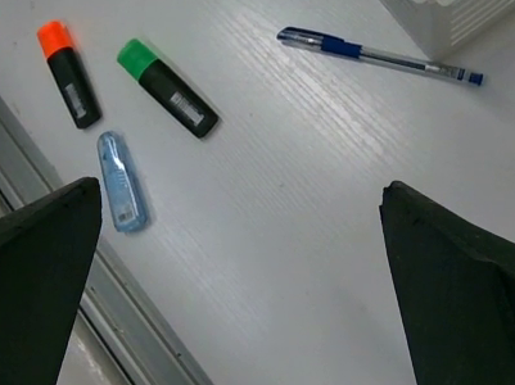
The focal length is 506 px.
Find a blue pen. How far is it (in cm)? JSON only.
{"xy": [375, 57], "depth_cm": 35.9}
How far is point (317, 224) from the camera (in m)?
0.355
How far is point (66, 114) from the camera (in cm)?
44.9
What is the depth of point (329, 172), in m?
0.360
